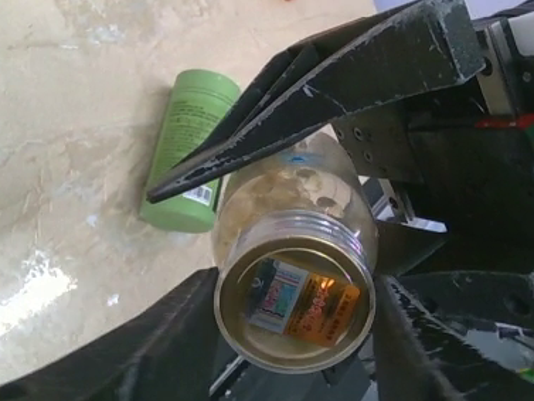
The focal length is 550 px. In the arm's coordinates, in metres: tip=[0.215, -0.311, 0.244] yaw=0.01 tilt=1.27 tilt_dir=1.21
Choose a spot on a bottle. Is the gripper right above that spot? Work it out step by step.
Bottle: pixel (295, 240)
Where the gripper would land: (294, 282)
Offset right in the picture ≈ -0.017 m
Offset up in the picture ≈ 0.007 m
Picture right, in the arm's axes = (cos(yaw), sin(yaw)) = (cos(0.01), sin(0.01)) = (1.000, 0.010)
Picture up, in the arm's axes = (-sin(yaw), cos(yaw)) = (-0.010, 1.000)
Move = offset right × picture right + offset up × picture up = -0.017 × (1.000, 0.010) + 0.007 × (-0.010, 1.000) = (-0.017, 0.007) m
Target = tip + move = (0.215, -0.311) + (-0.017, 0.007) = (0.198, -0.304) m
Length of the move = √((-0.017)² + 0.007²) = 0.018 m
Lined up (within 0.02 m)? 0.018 < 0.02, so yes
